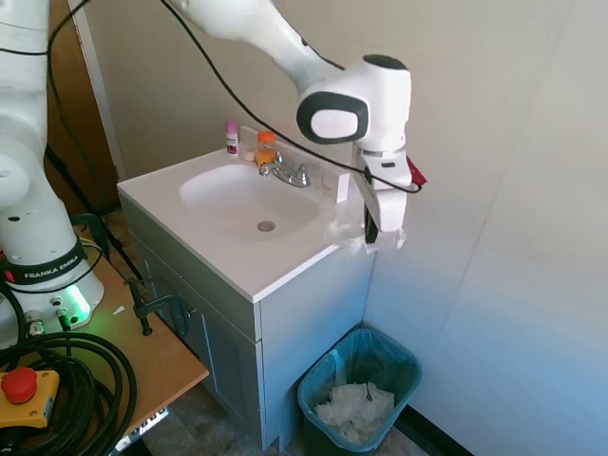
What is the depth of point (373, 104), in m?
0.56
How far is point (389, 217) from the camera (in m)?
0.60
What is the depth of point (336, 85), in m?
0.55
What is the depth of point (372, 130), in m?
0.58
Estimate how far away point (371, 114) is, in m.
0.56
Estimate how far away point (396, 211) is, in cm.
59.9
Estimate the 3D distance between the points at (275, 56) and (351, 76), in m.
0.15
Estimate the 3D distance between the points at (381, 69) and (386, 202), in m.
0.20
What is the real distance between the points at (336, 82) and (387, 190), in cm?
18.2
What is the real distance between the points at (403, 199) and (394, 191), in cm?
1.8
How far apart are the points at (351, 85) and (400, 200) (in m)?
0.19
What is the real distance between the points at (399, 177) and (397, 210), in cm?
5.4
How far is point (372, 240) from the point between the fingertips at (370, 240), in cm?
1.1
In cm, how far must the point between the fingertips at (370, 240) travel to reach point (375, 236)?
2.4
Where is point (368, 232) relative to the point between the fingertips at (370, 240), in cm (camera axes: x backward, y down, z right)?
3.1, -1.8, -0.9
